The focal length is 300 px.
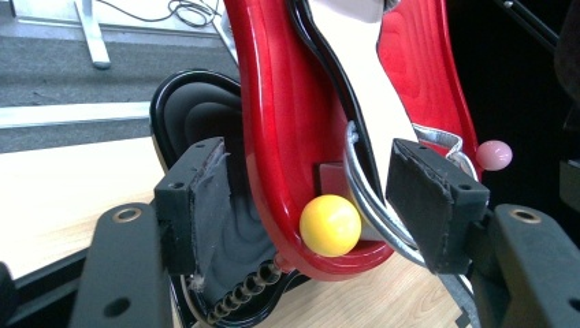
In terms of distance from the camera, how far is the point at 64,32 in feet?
4.411

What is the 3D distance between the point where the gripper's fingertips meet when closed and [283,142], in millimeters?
68

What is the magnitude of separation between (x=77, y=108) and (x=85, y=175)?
3.079 feet

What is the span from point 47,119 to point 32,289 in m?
1.341

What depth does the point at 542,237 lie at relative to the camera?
0.063 m

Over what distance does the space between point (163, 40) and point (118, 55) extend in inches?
11.51

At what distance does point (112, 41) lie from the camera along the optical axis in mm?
1446

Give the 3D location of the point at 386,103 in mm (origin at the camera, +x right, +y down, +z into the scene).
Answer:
(56, -36, 173)

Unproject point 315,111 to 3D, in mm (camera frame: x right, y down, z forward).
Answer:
(16, -34, 194)

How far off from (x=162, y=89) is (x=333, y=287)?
0.421 m

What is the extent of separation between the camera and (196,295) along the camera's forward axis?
12.55 inches

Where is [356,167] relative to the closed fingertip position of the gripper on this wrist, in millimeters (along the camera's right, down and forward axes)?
(25, 6, 26)

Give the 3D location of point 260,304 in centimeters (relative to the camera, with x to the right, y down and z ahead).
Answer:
(-3.5, 16.3, 34.6)

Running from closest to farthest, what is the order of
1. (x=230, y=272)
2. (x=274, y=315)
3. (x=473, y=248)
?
1. (x=473, y=248)
2. (x=230, y=272)
3. (x=274, y=315)

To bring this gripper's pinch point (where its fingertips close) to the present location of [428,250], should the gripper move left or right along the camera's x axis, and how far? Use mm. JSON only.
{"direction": "right", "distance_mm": 36}

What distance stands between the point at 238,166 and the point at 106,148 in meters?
0.242

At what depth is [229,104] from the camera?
376 mm

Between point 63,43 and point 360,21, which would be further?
point 63,43

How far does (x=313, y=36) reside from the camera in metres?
0.176

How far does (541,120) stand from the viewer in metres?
0.908

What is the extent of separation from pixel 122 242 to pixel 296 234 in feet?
0.355

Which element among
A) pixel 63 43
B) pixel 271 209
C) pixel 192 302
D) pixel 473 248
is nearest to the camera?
pixel 473 248

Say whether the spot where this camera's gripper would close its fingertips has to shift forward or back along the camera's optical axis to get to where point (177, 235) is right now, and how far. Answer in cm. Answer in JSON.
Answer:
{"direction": "back", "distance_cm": 3.0}

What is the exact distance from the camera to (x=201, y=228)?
84 millimetres

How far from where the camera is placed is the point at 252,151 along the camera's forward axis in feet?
0.532

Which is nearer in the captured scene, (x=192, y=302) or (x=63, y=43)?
(x=192, y=302)
